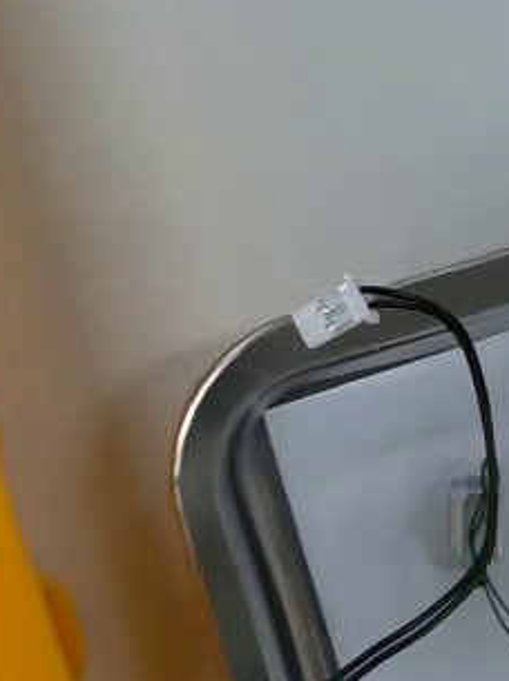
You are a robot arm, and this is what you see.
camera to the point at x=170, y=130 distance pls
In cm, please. 22.5
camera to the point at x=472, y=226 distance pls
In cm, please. 23.7
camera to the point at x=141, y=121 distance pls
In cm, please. 22.4
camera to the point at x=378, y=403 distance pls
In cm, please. 23.6
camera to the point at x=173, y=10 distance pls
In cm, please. 22.2
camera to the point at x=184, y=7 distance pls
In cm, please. 22.2
